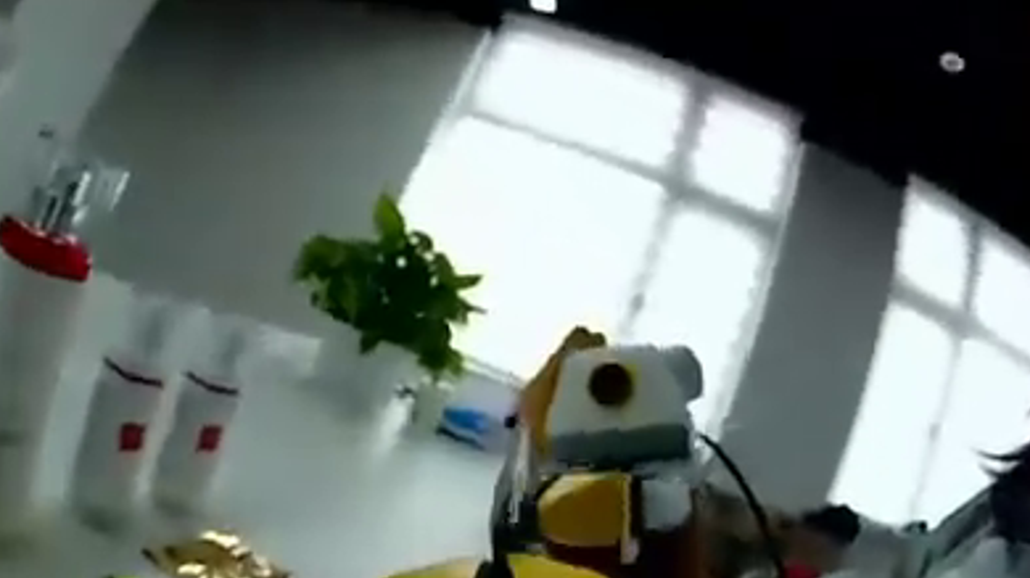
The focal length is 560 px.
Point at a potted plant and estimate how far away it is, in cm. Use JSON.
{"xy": [389, 289], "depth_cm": 102.6}
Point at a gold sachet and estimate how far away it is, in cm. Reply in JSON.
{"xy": [215, 560], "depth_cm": 24.7}
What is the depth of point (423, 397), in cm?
105.1
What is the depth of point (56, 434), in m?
0.274
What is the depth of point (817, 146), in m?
2.457
